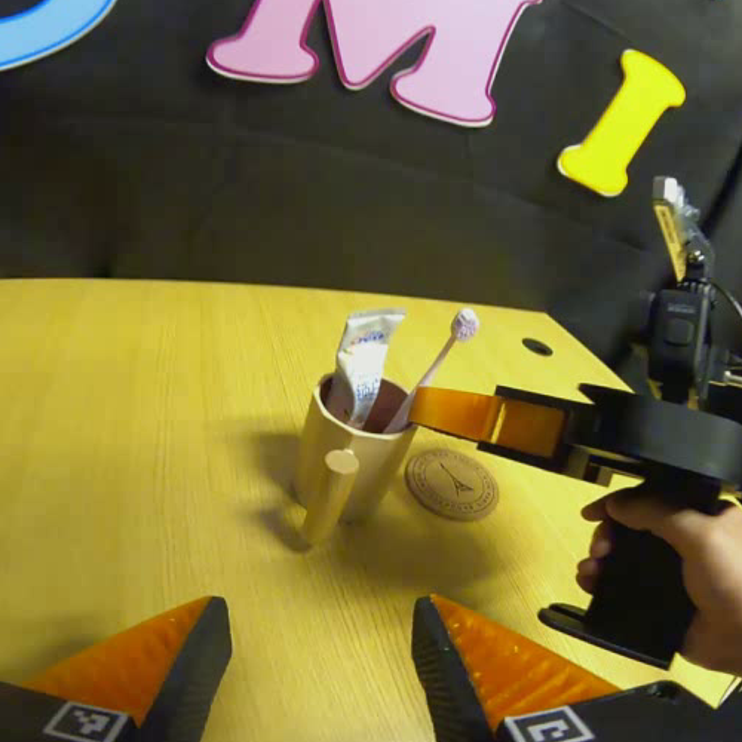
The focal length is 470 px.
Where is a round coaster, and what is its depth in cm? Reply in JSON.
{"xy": [453, 483], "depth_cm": 41.6}
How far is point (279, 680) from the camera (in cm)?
24.1
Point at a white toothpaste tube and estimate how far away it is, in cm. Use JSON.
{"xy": [373, 322], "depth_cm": 30.9}
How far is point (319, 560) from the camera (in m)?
0.324
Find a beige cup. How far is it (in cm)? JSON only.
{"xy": [347, 456], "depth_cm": 28.7}
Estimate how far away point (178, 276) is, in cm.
58.5
